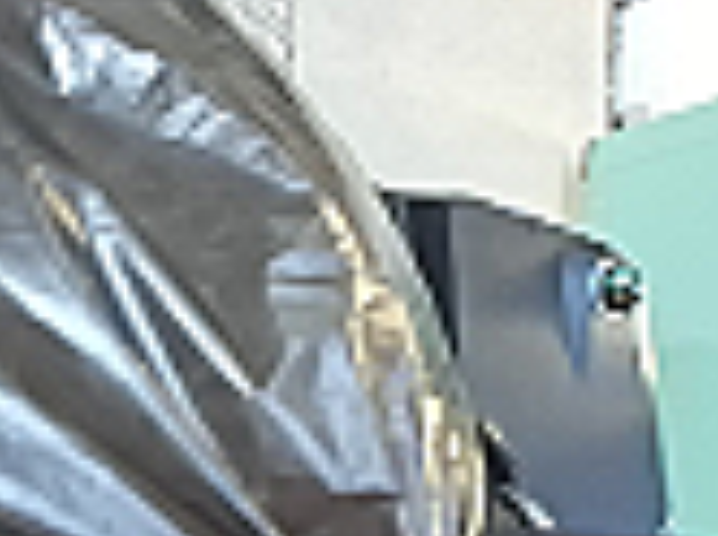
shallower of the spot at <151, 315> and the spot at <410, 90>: spot at <151, 315>
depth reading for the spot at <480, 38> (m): 1.145
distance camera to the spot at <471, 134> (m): 1.103
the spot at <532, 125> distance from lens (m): 1.176
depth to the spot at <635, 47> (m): 1.373
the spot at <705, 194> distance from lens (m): 1.085
